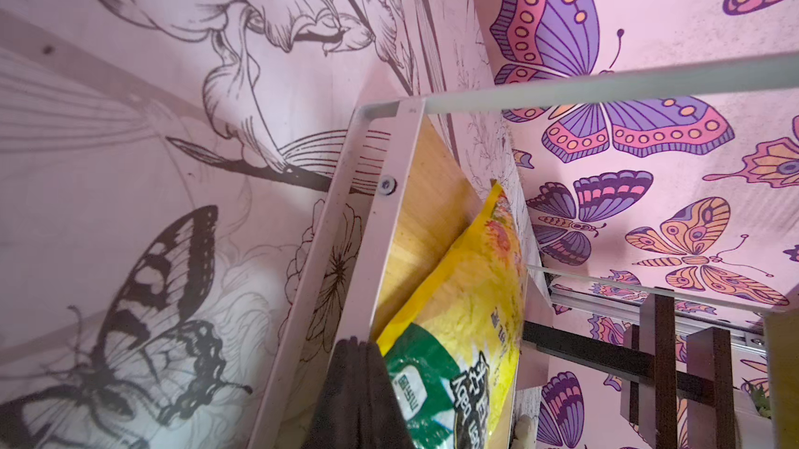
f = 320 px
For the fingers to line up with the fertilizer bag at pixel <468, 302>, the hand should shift forty-six millimetres right.
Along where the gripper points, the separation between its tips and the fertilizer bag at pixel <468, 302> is thirty-five millimetres.
